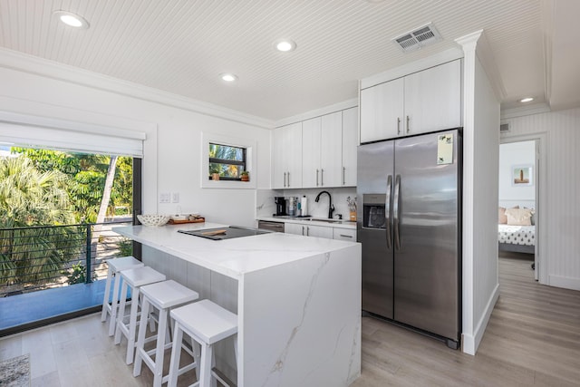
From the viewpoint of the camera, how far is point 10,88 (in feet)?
7.66

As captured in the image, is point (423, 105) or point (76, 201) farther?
point (76, 201)

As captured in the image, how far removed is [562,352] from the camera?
7.02 ft

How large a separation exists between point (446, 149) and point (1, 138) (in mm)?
3639

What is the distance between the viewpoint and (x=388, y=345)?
224cm

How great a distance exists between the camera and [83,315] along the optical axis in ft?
8.97

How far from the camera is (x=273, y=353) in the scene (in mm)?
1283

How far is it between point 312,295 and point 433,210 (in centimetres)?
138

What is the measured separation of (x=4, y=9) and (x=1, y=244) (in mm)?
2426

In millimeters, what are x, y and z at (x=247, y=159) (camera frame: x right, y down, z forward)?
(-647, -515, 4234)

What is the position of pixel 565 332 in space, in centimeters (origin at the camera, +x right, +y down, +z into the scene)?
(245, 124, 246)

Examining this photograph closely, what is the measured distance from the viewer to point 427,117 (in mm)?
2387

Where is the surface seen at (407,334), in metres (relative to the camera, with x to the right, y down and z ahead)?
(1.03, 1.24, 2.42)

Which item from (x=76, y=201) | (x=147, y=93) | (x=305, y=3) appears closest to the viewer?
(x=305, y=3)

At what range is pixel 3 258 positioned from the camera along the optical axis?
296 cm

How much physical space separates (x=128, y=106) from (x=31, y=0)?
1320 millimetres

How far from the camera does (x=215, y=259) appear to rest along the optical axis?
52.2 inches

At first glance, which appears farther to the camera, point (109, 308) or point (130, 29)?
point (109, 308)

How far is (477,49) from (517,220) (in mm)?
5373

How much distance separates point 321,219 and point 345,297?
215 centimetres

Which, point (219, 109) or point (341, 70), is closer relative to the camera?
point (341, 70)

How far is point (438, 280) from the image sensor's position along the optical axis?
2240 mm

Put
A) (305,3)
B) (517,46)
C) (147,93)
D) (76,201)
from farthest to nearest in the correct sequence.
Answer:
(76,201), (147,93), (517,46), (305,3)
